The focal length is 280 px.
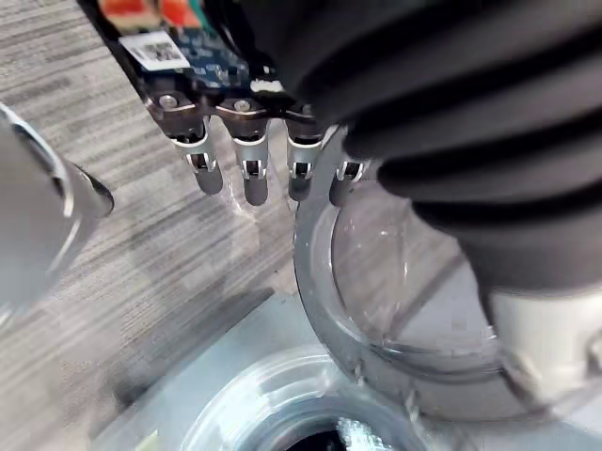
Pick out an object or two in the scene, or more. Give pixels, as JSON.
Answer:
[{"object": "door glass", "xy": [395, 309]}]

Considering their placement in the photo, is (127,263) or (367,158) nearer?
(367,158)

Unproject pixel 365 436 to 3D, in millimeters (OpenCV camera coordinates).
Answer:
(84, 300, 423)

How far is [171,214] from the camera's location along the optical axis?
0.573 m

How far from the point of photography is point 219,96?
92 mm

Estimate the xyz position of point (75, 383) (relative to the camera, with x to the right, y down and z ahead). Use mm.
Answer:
(-436, 280, 531)

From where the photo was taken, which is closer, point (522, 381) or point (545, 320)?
point (545, 320)

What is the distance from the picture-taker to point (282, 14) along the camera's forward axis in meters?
0.062

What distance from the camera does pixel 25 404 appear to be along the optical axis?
495 mm

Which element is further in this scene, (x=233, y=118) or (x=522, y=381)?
(x=522, y=381)

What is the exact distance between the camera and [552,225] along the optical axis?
6.6 cm

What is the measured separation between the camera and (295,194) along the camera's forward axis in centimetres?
18.0

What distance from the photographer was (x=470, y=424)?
0.306 m

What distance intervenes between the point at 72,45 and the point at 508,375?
0.658 metres

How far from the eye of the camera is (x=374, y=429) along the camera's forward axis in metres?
0.421

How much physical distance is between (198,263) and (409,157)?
62.1cm

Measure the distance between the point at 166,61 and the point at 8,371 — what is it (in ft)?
2.214

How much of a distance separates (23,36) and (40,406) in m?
0.611
